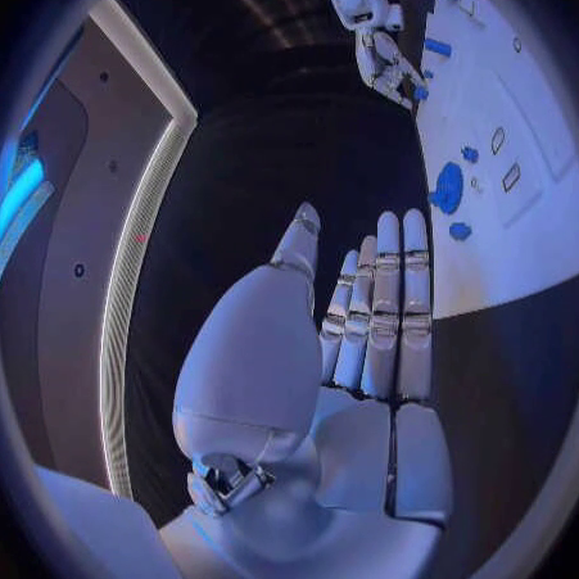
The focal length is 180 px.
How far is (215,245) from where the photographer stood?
805 mm

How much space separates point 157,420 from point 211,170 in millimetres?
1280

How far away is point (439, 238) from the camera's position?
0.704 feet

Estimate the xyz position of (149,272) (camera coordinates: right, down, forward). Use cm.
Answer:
(-101.7, -8.9, 104.9)

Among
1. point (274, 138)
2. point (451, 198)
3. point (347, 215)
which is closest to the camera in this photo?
point (451, 198)

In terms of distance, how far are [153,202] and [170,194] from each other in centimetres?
18.6

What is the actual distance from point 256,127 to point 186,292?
0.882 m

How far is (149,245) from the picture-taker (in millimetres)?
1145

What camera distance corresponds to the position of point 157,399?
0.780 meters

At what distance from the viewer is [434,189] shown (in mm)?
226

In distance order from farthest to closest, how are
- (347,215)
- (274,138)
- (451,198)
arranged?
(274,138) → (347,215) → (451,198)

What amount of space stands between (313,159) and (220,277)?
1.926 feet

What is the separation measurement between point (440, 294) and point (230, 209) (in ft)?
2.856

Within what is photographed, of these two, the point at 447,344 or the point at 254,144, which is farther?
the point at 254,144

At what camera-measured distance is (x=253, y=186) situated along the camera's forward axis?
0.794m

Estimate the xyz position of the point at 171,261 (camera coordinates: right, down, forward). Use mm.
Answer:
(-730, -134, 946)

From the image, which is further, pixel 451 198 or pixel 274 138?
pixel 274 138

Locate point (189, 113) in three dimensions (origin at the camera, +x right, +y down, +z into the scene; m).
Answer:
(-1.071, -1.452, 1.312)

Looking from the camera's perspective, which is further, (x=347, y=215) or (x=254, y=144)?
(x=254, y=144)

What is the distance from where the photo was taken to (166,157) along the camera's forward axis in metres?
1.229

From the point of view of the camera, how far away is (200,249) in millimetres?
845

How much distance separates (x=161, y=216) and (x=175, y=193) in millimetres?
192

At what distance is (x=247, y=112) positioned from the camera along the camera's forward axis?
1019 mm
